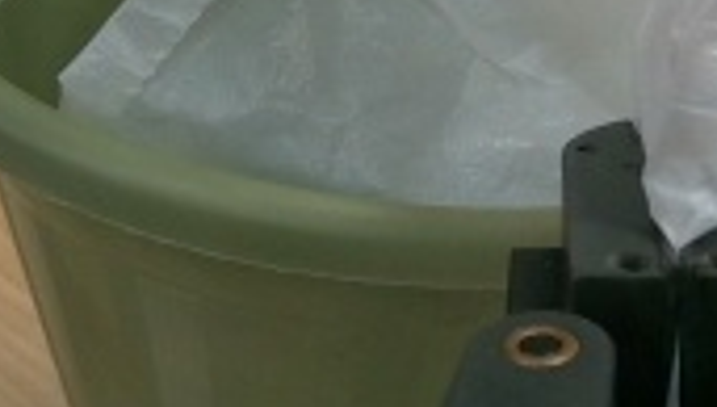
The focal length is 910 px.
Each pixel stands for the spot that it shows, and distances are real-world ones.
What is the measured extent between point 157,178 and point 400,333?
4.8 cm

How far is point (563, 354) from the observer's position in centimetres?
6.8

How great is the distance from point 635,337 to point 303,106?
8.1cm

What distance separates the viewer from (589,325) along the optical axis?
0.228 ft

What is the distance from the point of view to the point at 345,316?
15.8 centimetres

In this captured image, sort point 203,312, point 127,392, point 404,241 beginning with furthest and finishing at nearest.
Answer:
point 127,392 > point 203,312 > point 404,241

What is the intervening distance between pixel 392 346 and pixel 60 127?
2.48 inches

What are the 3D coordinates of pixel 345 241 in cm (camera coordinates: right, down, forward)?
(-0.1, 0.5, 13.4)

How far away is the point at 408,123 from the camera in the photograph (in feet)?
0.456

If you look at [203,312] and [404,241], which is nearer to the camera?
[404,241]

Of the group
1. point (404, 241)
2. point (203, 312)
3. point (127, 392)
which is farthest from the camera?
point (127, 392)

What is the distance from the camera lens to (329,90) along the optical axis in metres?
0.143

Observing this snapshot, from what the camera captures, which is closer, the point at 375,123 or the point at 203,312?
the point at 375,123

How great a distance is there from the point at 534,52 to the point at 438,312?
4.9cm

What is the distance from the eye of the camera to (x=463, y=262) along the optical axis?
0.126 metres

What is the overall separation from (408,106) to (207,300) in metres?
0.052

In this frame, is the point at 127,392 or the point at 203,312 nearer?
the point at 203,312

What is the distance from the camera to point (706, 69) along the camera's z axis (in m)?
0.086

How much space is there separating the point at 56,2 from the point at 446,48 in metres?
0.156

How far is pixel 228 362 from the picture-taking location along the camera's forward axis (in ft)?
0.579

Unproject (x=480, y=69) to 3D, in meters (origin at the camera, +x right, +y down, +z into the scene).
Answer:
(0.018, -0.020, 0.133)

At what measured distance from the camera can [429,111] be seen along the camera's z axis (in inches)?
5.40

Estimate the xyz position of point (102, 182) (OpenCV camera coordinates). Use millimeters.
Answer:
(-36, -3, 143)
